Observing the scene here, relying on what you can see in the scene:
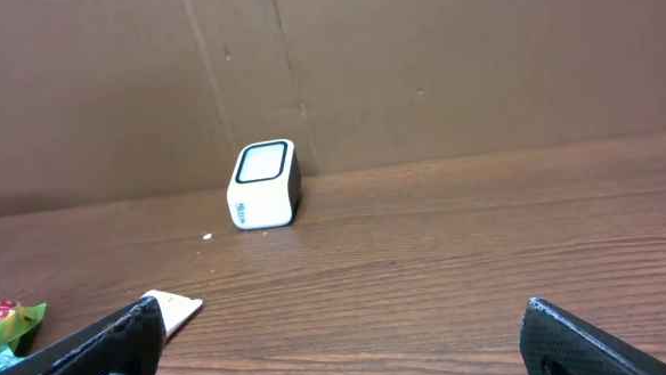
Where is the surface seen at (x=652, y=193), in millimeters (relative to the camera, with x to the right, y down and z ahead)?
(374, 7, 421)

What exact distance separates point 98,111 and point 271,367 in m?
0.605

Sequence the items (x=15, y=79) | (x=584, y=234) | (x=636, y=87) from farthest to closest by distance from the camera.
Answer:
(x=15, y=79) → (x=636, y=87) → (x=584, y=234)

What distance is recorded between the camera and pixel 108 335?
75 mm

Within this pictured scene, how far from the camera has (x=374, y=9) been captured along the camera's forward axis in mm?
541

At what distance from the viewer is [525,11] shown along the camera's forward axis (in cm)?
51.2

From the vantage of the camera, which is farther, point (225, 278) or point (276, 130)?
point (276, 130)

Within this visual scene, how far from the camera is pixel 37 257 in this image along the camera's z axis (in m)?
0.602

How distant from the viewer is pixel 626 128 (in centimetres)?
55.9

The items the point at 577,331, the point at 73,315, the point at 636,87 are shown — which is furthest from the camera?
the point at 636,87

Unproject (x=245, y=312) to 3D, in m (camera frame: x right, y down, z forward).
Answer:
(-0.089, 0.129, 0.383)

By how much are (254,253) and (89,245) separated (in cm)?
31.7

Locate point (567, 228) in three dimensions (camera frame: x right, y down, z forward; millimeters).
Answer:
(256, 45, 397)

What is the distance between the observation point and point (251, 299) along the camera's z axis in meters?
0.401

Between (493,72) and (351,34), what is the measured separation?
22.3cm

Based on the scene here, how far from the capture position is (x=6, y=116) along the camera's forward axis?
2.359 feet

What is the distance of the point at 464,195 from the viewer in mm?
502

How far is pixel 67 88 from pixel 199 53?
27.2 cm

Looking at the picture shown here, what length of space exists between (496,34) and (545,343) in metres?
0.551

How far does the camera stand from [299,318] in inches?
14.18

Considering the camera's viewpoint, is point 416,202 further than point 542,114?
No

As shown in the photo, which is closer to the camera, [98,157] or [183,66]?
[183,66]

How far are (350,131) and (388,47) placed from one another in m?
0.148
